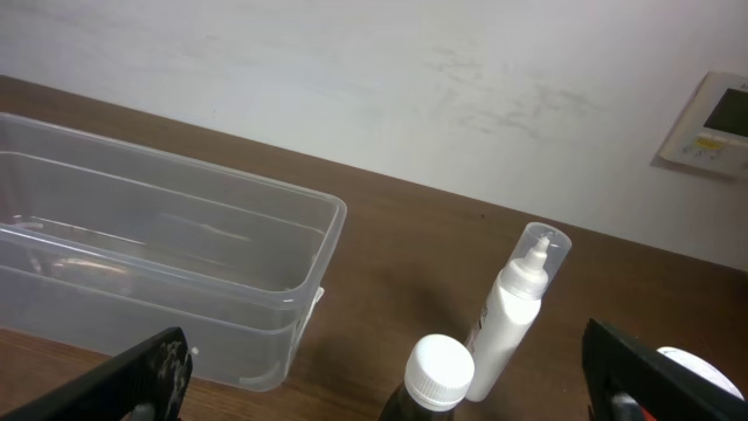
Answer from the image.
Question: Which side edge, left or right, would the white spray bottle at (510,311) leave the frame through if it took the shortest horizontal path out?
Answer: Right

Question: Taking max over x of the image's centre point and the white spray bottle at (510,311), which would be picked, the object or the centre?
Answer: The object

